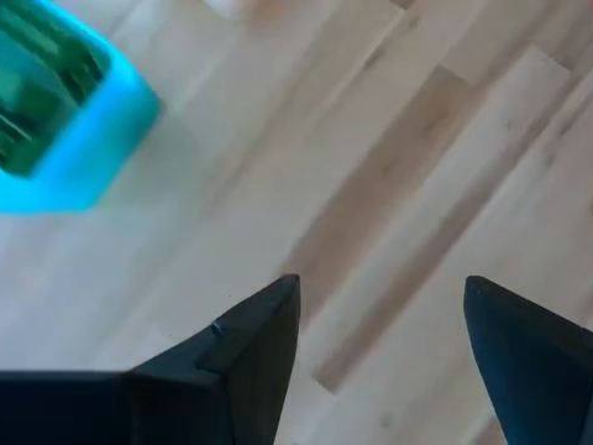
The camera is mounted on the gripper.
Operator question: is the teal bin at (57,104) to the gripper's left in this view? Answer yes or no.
Yes

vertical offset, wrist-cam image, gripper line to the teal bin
Go 1.5 inches up.

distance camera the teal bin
The depth is 12.2 inches.

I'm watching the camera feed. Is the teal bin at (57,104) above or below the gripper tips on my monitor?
The teal bin at (57,104) appears above the gripper tips in the image.

